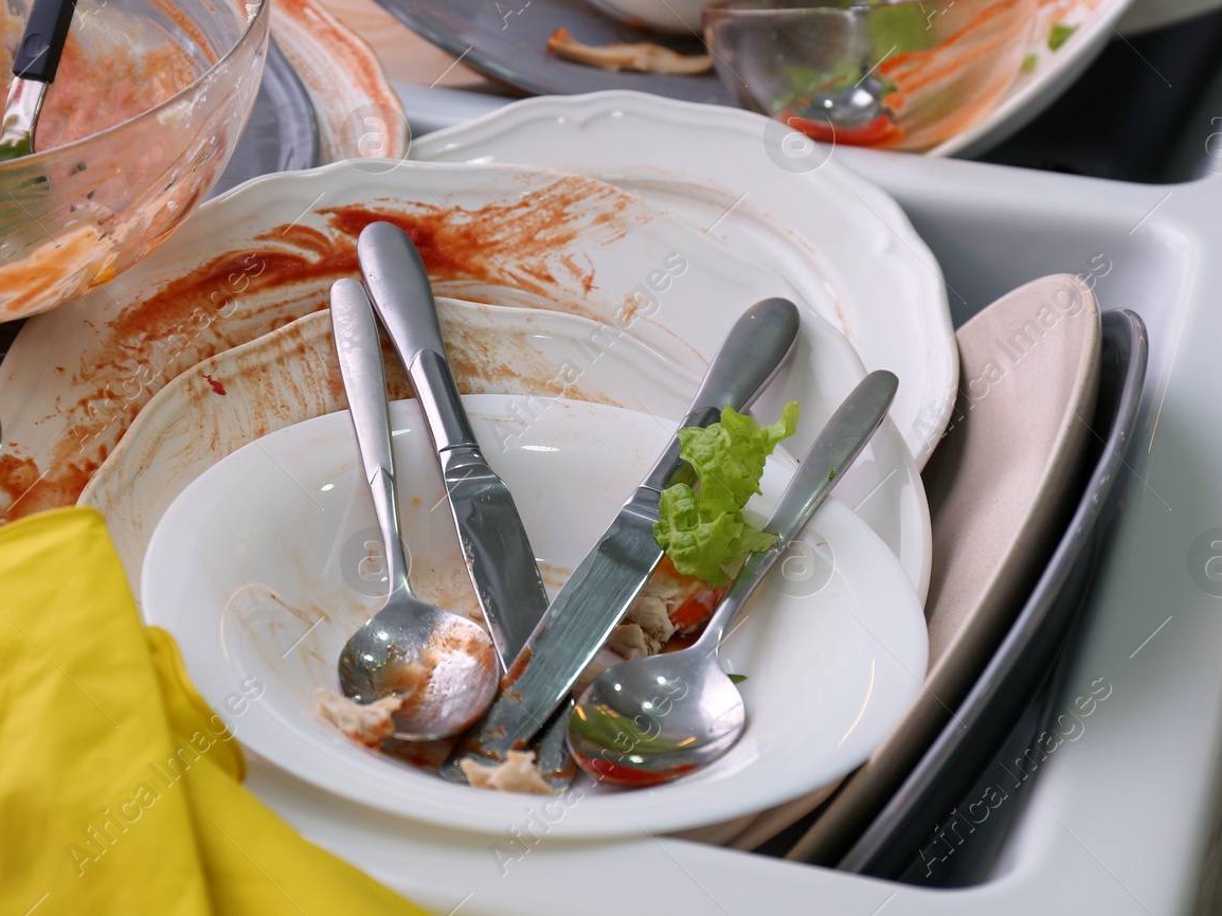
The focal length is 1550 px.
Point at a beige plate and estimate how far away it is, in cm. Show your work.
Position in the image: (986, 509)
Endpoints: (804, 856), (1078, 281)
Apparent size = sqrt((1078 - 804)**2 + (856 - 281)**2) = 637 px
Physical size ~ 18.5 cm
Depth = focal length * physical size / apparent size = 1550 * 18.5 / 637 = 45.0 cm
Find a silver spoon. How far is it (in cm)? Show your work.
Position in the image: (403, 622)
Endpoints: (342, 280), (437, 737)
Apparent size = sqrt((437 - 342)**2 + (737 - 280)**2) = 467 px
Physical size ~ 13.3 cm
Depth = focal length * physical size / apparent size = 1550 * 13.3 / 467 = 44.1 cm
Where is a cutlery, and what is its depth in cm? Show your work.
Position in the image: (622, 552)
Endpoints: (463, 776), (785, 302)
Apparent size = sqrt((785 - 463)**2 + (776 - 302)**2) = 573 px
Physical size ~ 16.5 cm
Depth = focal length * physical size / apparent size = 1550 * 16.5 / 573 = 44.6 cm
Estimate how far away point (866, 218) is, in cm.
57.3
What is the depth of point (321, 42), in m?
0.630
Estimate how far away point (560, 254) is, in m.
0.555
